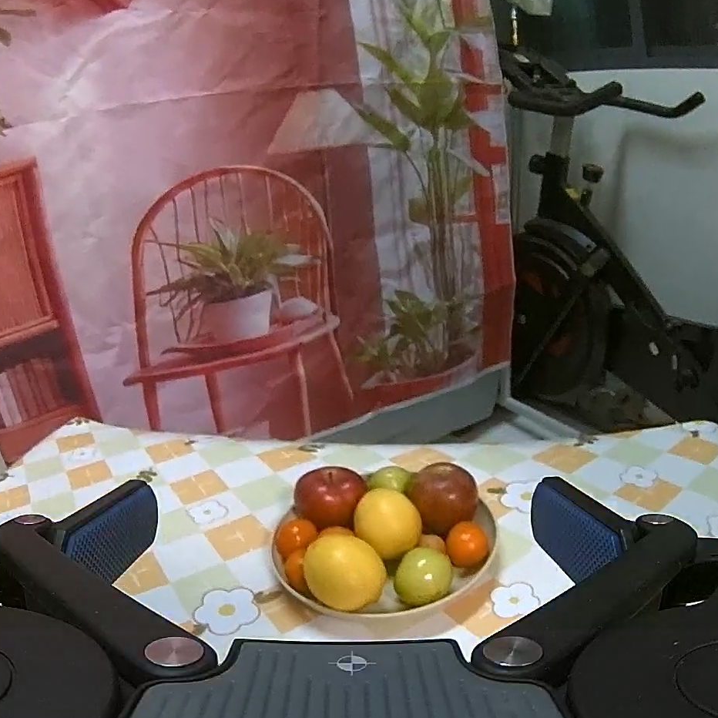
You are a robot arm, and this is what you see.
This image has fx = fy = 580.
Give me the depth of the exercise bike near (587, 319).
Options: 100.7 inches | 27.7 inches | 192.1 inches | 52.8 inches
52.8 inches
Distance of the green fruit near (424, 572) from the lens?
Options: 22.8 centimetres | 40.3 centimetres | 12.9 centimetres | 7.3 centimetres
40.3 centimetres
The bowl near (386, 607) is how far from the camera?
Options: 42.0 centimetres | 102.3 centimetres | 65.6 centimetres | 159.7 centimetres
42.0 centimetres
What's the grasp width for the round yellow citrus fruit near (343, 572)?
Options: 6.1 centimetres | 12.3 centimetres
6.1 centimetres
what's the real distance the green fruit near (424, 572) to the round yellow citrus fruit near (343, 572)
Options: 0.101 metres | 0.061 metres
0.061 metres
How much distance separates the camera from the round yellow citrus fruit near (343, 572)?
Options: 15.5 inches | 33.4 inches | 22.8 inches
15.5 inches
